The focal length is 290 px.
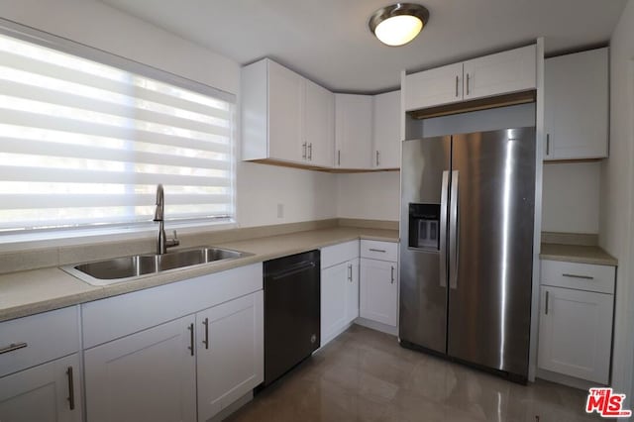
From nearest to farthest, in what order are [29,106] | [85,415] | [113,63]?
[85,415], [29,106], [113,63]

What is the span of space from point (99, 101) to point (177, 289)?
1165 mm

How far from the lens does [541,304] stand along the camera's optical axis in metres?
1.97

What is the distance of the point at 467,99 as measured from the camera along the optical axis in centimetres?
217

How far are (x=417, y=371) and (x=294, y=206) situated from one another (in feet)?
5.77

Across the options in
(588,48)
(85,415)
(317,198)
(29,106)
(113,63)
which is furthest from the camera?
(317,198)

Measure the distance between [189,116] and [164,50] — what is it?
423 mm

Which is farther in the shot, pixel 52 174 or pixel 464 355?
pixel 464 355

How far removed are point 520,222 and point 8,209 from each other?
287 cm

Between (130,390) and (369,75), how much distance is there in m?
2.72

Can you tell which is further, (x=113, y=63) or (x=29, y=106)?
(x=113, y=63)

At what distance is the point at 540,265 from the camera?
6.42 ft

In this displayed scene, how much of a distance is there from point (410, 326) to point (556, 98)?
2.06 meters

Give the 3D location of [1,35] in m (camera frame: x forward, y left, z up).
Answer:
(1.33, 1.45, 0.81)

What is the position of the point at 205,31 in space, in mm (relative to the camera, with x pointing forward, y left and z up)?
(1882, 726, 1172)

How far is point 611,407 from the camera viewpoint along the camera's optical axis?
5.55 ft

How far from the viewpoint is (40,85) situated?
1.43 meters

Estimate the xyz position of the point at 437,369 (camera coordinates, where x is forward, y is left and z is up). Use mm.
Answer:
(2148, -896, -1183)

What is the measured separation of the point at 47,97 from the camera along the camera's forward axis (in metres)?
1.45

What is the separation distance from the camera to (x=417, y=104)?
93.5 inches

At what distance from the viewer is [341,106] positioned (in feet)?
9.55

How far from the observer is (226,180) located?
230cm

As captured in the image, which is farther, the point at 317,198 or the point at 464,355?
the point at 317,198
